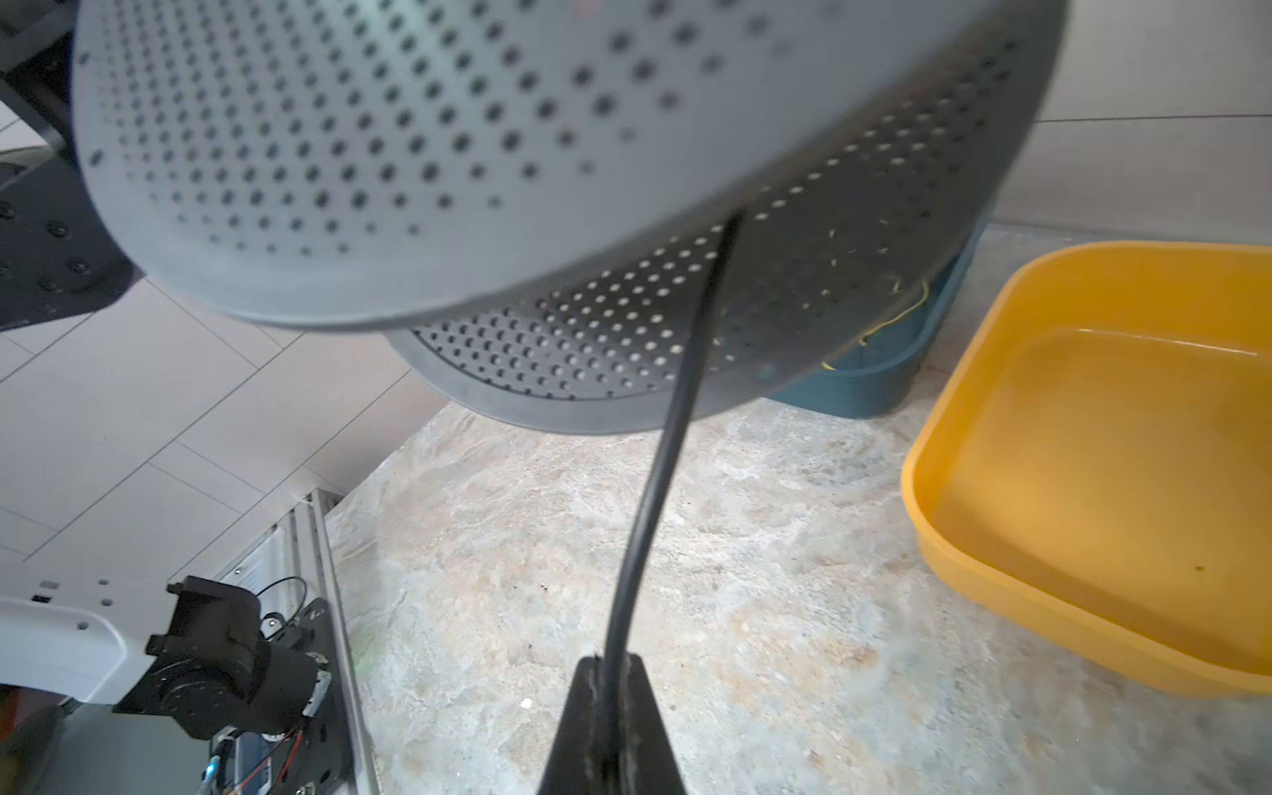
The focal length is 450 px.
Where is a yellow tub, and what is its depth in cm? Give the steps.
Position in the image: (1088, 473)
Edges: (1087, 246), (1087, 657)
Apparent span = 657 − 246 = 411 px
Physical span ≈ 24.8 cm
Distance from the camera = focal length × physical span ÷ apparent span = 450 × 24.8 ÷ 411 = 27.2 cm
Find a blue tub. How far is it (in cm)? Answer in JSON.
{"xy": [858, 390], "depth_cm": 32.9}
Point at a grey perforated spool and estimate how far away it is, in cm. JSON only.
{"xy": [351, 147], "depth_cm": 5.2}
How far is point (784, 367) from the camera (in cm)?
9.1
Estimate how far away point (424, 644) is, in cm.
41.9
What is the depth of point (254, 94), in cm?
6.0
